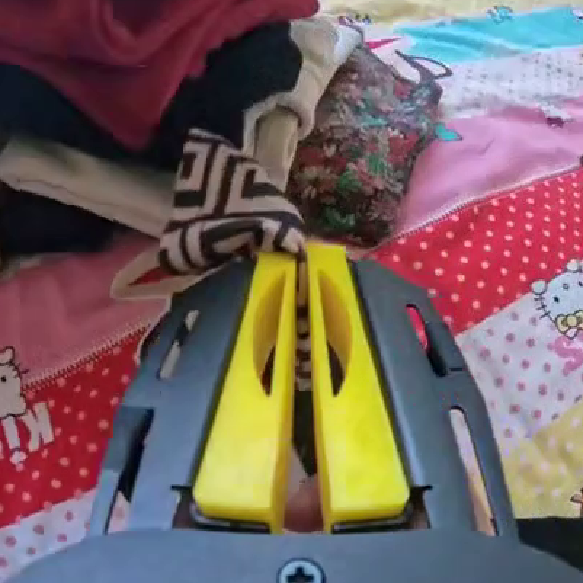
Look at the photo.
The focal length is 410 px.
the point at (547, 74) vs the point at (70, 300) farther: the point at (547, 74)
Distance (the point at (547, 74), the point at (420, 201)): 34.7 centimeters
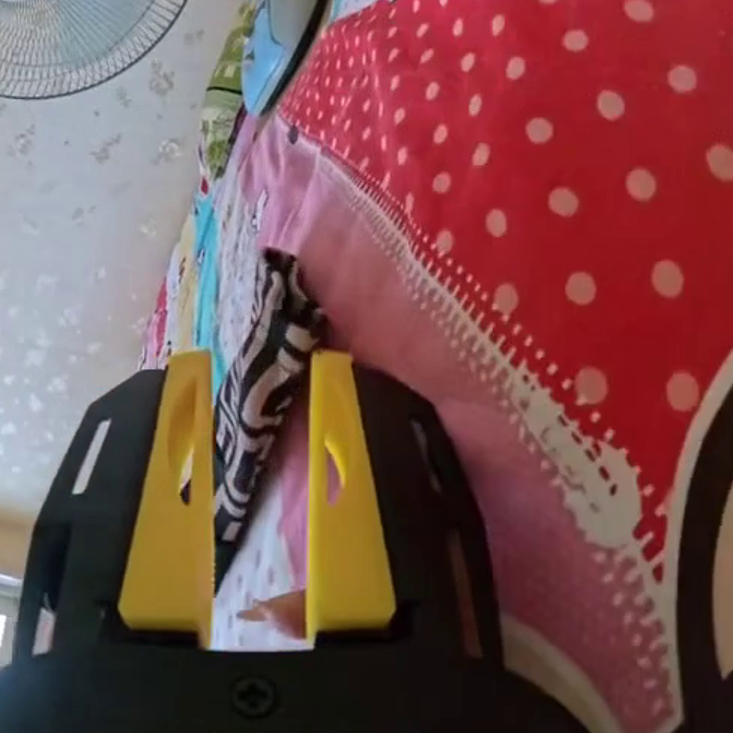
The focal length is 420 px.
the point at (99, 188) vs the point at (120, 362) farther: the point at (120, 362)
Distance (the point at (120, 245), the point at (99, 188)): 16.4 centimeters
